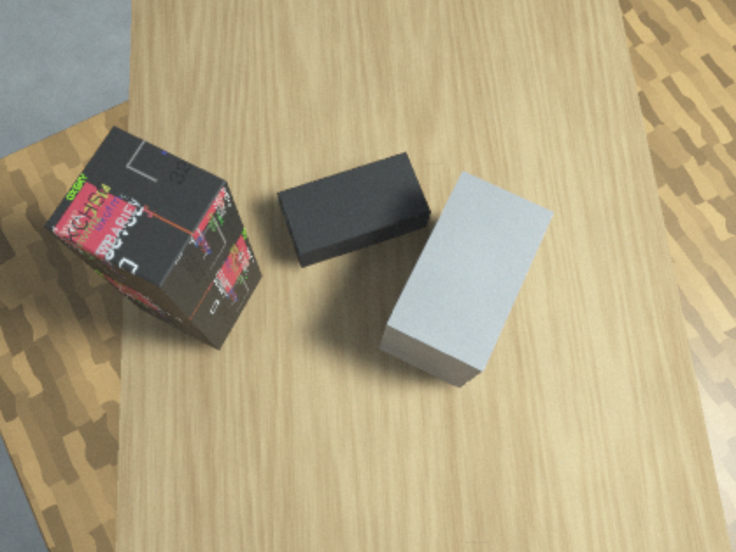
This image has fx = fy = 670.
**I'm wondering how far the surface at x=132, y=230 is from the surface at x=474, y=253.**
0.165 m

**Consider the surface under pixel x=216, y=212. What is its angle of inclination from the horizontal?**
89°

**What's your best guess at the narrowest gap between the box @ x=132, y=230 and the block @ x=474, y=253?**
0.081 m

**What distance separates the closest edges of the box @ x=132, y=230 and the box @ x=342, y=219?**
0.023 m

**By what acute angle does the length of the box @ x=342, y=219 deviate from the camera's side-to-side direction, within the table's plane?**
20°

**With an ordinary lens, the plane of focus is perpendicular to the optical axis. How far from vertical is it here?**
73°

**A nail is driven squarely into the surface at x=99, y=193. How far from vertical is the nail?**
0°

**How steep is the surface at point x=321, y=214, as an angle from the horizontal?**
0°

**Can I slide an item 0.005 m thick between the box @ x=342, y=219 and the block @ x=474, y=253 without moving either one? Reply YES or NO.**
YES

